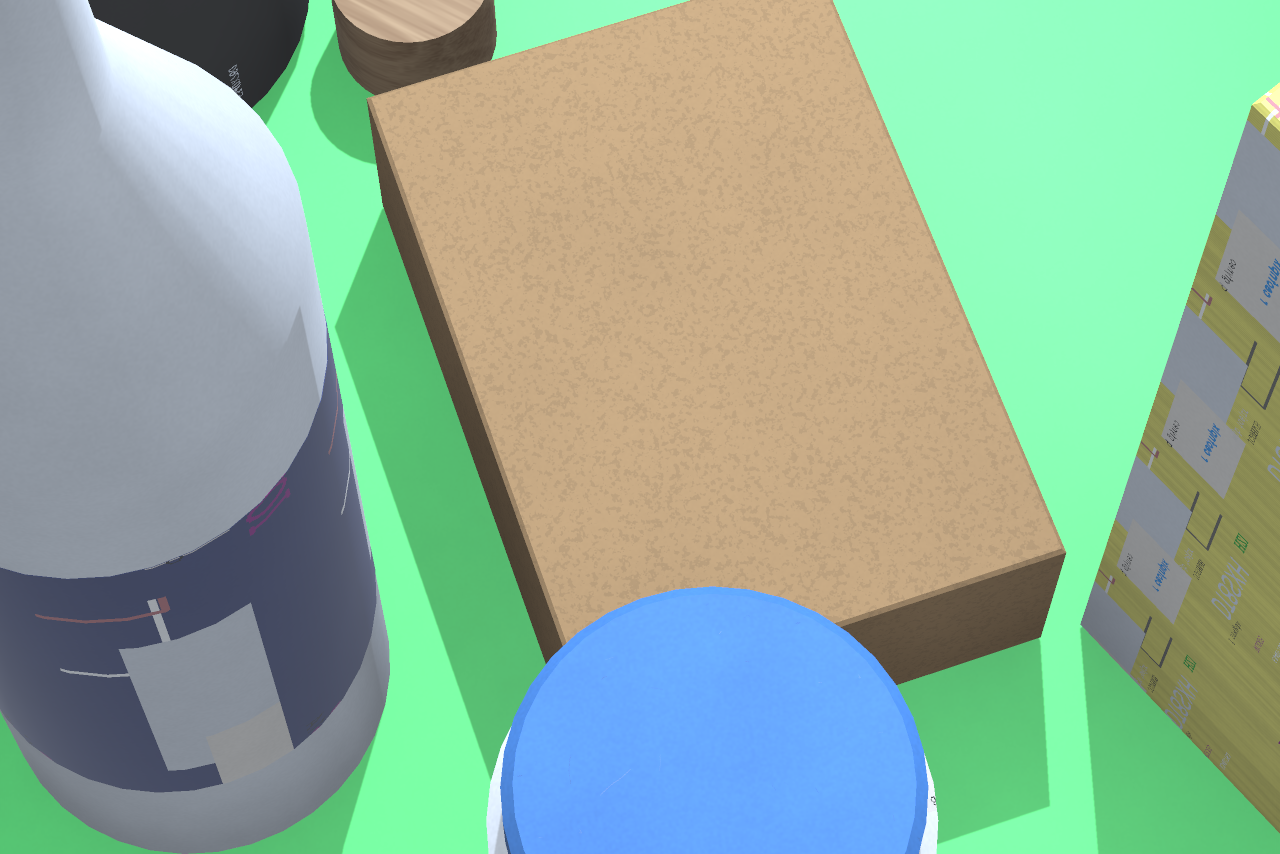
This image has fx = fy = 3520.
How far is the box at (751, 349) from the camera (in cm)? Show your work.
Real span ≈ 10.1 cm
Edge pixels: (470, 450), (950, 279)
Span in the image = √((950 − 470)² + (450 − 279)²) = 510 px
Depth = focal length × real span / span in the image = 3520 × 10.1 / 510 = 69.7 cm
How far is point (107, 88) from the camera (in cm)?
47.6
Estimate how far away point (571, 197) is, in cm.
68.5
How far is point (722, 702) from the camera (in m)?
0.557
